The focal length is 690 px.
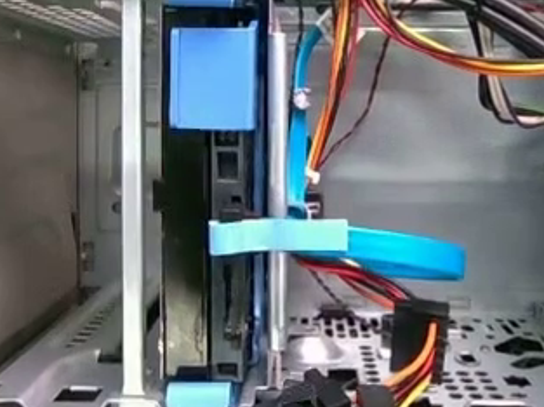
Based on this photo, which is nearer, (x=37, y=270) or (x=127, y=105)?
(x=127, y=105)

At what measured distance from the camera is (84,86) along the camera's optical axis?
33.2cm

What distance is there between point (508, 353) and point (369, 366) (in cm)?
6.1

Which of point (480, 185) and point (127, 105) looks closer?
point (127, 105)

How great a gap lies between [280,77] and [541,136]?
191mm

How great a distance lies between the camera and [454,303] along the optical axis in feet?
1.110

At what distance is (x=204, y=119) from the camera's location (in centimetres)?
17.7

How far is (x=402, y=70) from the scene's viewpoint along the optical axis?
329 millimetres

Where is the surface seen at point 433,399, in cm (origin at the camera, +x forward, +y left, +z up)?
(23.7, -5.5, -6.6)

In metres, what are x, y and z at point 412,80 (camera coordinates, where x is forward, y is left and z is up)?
(0.329, -0.069, 0.060)

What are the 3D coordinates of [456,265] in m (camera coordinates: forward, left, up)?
(0.189, -0.051, -0.017)

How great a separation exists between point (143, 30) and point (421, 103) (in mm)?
182

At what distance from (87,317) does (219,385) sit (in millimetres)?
100

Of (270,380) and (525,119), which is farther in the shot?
(525,119)

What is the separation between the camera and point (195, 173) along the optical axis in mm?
183

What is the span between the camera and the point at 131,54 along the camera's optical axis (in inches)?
7.08

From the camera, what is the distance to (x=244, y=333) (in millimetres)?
193

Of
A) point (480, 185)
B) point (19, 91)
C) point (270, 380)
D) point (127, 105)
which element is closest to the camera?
point (127, 105)

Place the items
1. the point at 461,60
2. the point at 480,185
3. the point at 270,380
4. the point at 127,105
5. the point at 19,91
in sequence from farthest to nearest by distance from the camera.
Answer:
the point at 480,185 > the point at 19,91 > the point at 461,60 > the point at 270,380 > the point at 127,105

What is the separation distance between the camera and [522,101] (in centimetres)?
31.9

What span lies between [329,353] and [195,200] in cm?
12.0

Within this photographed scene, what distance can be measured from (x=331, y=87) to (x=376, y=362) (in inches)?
4.24

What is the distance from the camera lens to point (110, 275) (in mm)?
342
